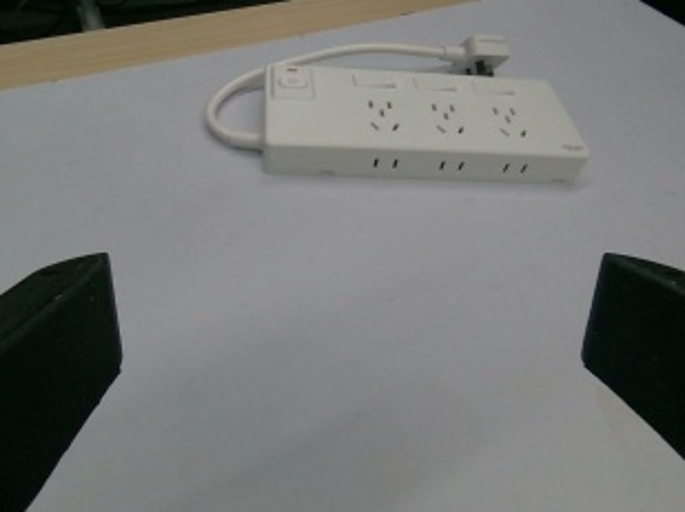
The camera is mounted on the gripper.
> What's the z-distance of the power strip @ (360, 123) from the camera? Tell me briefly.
31 cm from the camera.
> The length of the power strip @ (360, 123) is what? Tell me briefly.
It measures roughly 21 cm.
